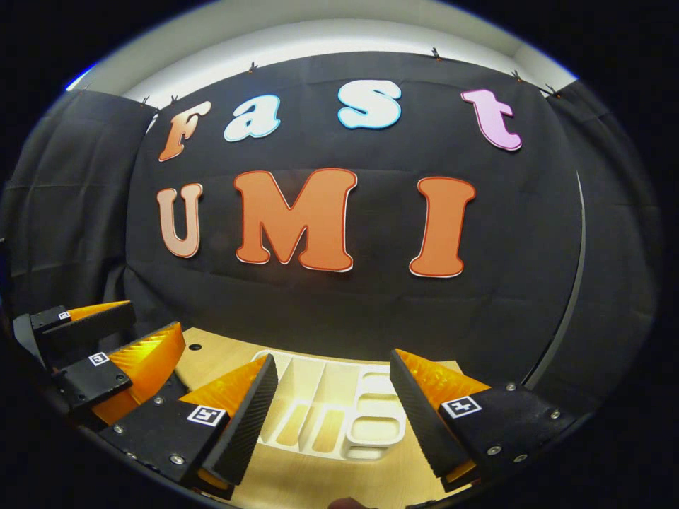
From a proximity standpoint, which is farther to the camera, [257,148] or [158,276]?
[158,276]

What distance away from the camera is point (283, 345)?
704 millimetres

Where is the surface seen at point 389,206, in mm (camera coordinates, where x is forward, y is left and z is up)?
(543, -125, 136)

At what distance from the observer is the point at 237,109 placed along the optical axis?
58.1cm

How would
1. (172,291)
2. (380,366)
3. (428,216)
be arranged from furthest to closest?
(172,291) → (428,216) → (380,366)

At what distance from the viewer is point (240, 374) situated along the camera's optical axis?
11.0 centimetres

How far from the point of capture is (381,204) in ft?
1.79

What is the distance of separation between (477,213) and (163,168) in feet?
3.75

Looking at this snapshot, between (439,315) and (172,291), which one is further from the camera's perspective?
(172,291)

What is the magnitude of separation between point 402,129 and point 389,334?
25.96 inches

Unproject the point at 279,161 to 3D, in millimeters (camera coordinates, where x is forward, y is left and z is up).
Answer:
(578, 167, 301)

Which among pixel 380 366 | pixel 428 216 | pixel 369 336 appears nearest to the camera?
pixel 380 366

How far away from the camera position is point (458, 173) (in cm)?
49.6

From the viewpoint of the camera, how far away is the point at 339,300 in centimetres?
62.5

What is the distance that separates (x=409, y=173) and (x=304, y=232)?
12.73 inches

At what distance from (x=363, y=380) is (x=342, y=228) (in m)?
0.41

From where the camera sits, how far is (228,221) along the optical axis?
638 millimetres

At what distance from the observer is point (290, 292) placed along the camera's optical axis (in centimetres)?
64.7

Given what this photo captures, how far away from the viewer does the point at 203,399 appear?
0.08 meters

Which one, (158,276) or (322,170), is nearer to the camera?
(322,170)

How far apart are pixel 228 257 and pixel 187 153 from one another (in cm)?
50.6

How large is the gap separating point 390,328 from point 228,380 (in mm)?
586

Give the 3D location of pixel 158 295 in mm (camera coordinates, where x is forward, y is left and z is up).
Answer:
(794, 839, -211)
